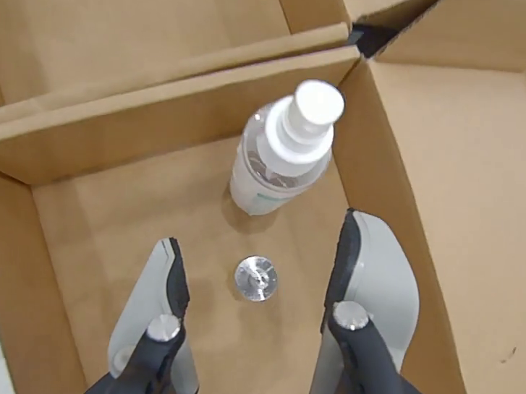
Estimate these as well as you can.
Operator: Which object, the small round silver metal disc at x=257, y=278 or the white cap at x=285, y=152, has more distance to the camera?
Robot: The small round silver metal disc.
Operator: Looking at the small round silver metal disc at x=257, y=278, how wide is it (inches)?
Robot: 1.1 inches.
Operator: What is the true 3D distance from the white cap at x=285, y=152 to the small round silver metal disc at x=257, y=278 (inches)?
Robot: 4.5 inches.
